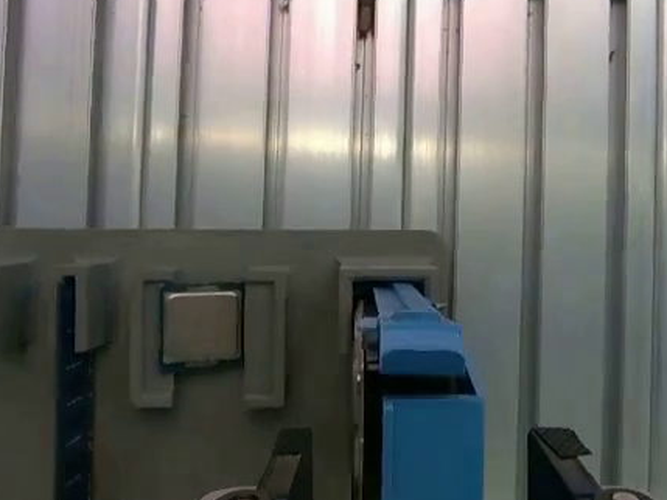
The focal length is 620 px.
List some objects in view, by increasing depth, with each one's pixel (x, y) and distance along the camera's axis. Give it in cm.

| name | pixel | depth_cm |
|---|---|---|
| blue plastic block | [406, 348] | 12.4 |
| silver metal square chip | [201, 325] | 26.3 |

